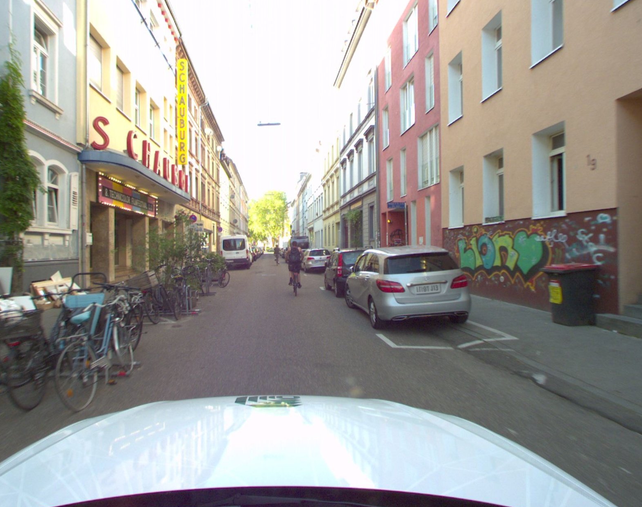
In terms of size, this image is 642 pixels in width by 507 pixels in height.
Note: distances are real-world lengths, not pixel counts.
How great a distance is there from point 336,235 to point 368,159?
41.0 feet

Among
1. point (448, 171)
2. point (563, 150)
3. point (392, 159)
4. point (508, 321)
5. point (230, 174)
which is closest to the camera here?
point (508, 321)

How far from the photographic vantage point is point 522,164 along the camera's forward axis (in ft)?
31.9

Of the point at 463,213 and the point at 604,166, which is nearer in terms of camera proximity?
the point at 604,166

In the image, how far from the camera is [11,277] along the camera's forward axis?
7.46 meters

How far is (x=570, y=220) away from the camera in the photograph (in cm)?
840

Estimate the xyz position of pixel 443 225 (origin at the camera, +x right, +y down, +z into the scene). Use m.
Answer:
(3.87, -0.93, 13.89)

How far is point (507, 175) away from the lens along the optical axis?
10313mm

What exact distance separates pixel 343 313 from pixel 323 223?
3578 centimetres

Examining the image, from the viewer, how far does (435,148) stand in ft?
49.6

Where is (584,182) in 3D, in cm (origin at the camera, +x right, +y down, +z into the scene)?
(468, -128, 804)

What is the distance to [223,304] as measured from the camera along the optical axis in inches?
420

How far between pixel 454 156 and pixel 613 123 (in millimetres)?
5736

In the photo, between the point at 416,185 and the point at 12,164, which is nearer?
the point at 12,164

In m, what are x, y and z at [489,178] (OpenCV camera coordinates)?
(4.38, -2.00, 11.45)

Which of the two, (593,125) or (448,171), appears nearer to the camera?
(593,125)

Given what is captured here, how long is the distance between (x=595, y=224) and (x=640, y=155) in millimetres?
1248

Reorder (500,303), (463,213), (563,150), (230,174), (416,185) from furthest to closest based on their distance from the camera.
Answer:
(230,174)
(416,185)
(463,213)
(500,303)
(563,150)

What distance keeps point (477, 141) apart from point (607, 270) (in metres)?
5.32

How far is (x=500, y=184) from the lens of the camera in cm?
1125

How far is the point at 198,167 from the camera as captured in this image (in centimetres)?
3211

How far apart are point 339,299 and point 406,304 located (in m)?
4.75

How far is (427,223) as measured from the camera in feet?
52.0
